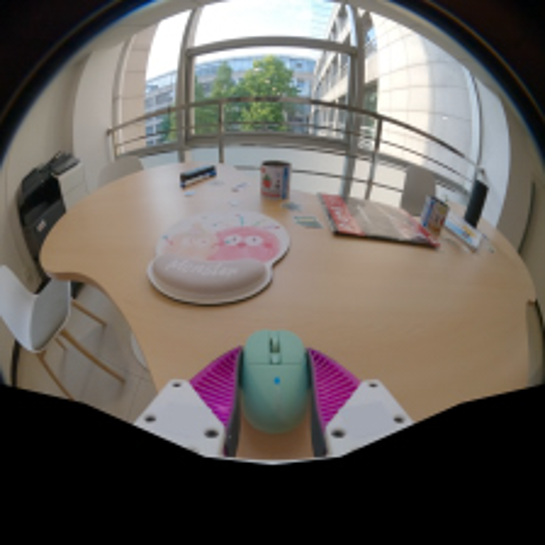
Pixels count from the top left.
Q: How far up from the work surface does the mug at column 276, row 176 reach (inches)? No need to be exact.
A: 3 in
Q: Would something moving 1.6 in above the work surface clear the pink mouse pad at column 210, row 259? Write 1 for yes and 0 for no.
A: 1
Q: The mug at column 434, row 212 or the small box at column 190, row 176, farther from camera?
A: The small box
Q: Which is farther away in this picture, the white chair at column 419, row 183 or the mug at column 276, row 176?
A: The white chair
